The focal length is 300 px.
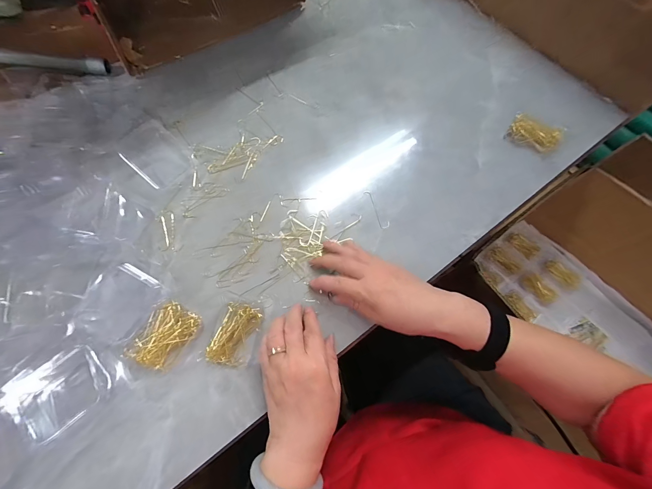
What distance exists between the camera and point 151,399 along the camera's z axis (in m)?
0.324

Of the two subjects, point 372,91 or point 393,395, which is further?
point 372,91

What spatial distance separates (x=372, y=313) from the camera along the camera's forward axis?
13.18 inches

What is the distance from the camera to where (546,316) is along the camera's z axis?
68.9 centimetres

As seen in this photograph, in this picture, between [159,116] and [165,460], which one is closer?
[165,460]

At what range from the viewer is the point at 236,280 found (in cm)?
37.6

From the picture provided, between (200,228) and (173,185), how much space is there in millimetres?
79

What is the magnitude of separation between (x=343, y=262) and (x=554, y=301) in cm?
61.3

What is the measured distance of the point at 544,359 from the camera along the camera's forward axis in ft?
0.976

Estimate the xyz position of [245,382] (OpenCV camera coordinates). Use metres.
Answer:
(-0.090, 0.154, 0.334)

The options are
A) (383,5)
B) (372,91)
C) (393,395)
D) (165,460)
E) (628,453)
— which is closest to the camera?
(628,453)

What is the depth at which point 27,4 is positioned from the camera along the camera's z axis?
22.94 inches

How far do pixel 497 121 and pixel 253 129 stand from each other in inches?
16.03

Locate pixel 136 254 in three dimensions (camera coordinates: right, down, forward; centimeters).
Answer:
(-24.2, 1.3, 38.2)

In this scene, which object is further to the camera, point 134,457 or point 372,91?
point 372,91

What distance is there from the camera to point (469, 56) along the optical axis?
0.561m

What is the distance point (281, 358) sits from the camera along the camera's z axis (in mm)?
302

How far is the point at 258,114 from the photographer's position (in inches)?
19.02

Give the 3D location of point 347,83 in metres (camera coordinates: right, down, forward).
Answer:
(0.037, -0.276, 0.514)

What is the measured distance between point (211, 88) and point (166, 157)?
157 millimetres

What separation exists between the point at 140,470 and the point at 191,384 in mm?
87

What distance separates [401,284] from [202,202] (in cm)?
28.8

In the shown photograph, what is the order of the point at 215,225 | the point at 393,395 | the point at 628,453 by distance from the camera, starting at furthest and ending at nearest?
the point at 393,395 > the point at 215,225 > the point at 628,453
